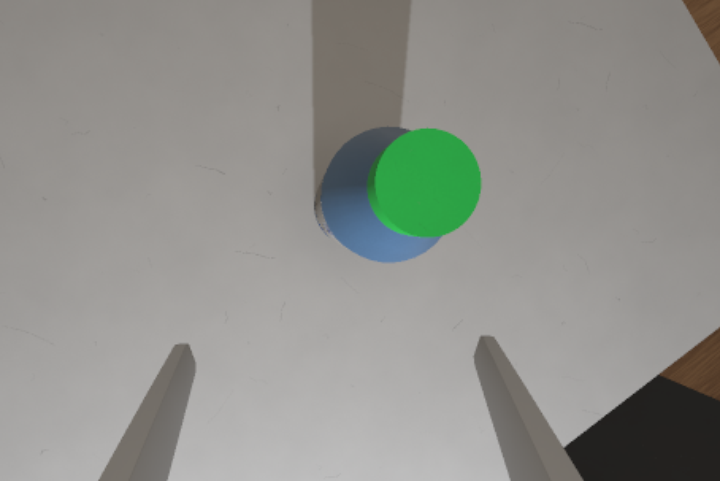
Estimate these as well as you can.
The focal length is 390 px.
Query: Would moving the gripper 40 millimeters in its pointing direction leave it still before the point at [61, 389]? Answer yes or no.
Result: Yes
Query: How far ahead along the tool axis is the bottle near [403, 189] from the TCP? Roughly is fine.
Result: About 19 millimeters
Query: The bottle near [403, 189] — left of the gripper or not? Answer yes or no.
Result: No
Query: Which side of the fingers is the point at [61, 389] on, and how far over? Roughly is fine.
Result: 174 millimeters left
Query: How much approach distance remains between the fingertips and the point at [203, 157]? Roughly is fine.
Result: About 159 millimeters
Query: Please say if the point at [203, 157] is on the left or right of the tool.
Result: Left
